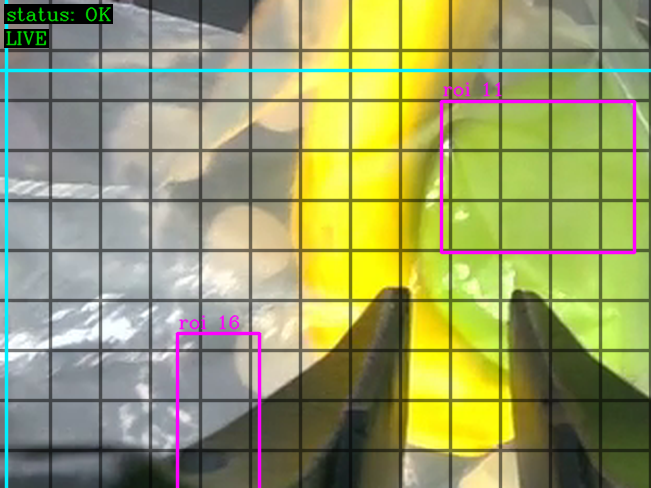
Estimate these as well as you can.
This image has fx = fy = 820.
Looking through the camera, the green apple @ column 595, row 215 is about 0.188 m away.
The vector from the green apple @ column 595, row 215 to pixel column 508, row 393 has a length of 0.057 m.
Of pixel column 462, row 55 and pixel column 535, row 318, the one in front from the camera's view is pixel column 535, row 318.
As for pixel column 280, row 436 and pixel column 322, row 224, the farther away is pixel column 322, row 224.
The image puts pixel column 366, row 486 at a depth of 0.095 m.
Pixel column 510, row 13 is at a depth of 0.204 m.
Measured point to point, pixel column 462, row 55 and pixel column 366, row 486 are 0.131 m apart.
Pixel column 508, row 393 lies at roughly 0.217 m from the camera.
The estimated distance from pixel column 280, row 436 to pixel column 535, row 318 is 0.054 m.
